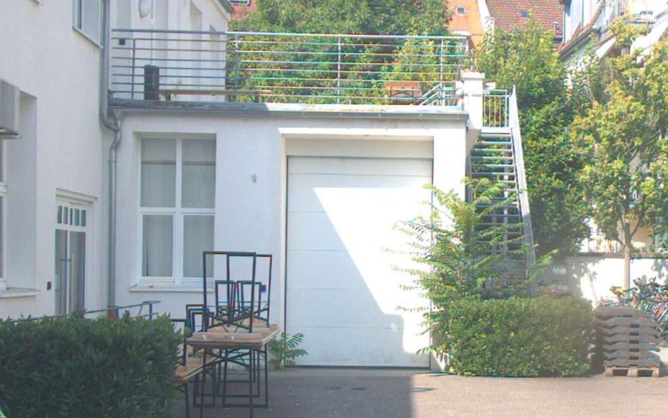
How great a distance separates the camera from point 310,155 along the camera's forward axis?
726 inches

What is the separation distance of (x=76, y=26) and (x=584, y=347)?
912 cm

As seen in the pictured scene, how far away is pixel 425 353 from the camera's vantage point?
59.4ft

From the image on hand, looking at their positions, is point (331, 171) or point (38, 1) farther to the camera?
point (331, 171)

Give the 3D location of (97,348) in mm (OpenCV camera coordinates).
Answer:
(-1624, 925, 7749)

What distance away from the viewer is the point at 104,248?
58.7ft

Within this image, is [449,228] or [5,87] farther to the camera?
[449,228]

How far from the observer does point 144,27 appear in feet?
68.8

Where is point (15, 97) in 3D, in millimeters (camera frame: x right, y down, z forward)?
(-3543, -1183, 12811)

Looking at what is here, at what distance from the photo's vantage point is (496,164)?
93.0 feet

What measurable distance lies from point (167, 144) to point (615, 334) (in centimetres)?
789

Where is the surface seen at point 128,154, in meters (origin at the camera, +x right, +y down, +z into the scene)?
(-3.25, -0.83, 17.99)

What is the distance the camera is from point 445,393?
1326 cm

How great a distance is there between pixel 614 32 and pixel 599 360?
9550 millimetres

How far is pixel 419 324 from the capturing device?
18262mm

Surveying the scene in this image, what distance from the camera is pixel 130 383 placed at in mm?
7762

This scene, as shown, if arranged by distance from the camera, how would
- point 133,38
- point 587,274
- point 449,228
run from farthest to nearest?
point 587,274 → point 133,38 → point 449,228

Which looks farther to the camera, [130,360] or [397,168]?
[397,168]

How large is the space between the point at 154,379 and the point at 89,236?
964 centimetres

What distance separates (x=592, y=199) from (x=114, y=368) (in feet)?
73.0

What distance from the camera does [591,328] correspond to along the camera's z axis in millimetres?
15727

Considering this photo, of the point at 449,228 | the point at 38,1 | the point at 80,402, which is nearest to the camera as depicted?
the point at 80,402

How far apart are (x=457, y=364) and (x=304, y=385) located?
3.20 meters
